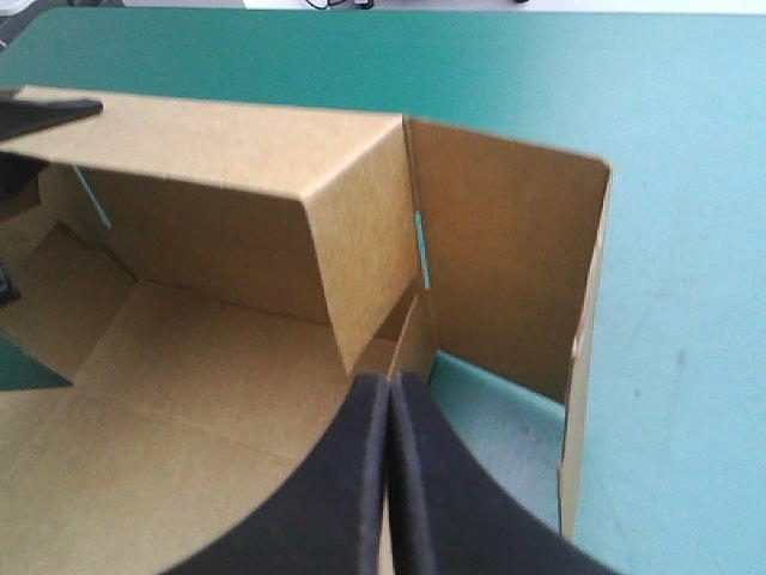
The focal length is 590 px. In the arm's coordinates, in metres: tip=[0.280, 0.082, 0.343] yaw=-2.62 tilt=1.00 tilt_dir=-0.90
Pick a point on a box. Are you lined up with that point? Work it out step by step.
Box: pixel (219, 258)
Where the gripper would land if lowered straight down: below the picture
Error right in the picture ~ -0.171 m
Error up in the picture ~ 0.210 m
Picture right, in the arm's axes = (cos(yaw), sin(yaw)) = (cos(-2.62), sin(-2.62)) = (-0.867, -0.498)
Picture up, in the arm's axes = (-sin(yaw), cos(yaw)) = (0.498, -0.867)
Move = error right * picture right + error up * picture up = -0.171 * (-0.867, -0.498) + 0.210 * (0.498, -0.867) = (0.253, -0.097) m
New position = tip + move = (0.280, 0.082) + (0.253, -0.097) = (0.533, -0.015) m
Length of the move = sqrt(0.253**2 + (-0.097)**2) = 0.271 m
Lined up (within 0.02 m)? 0.271 >= 0.02, so no
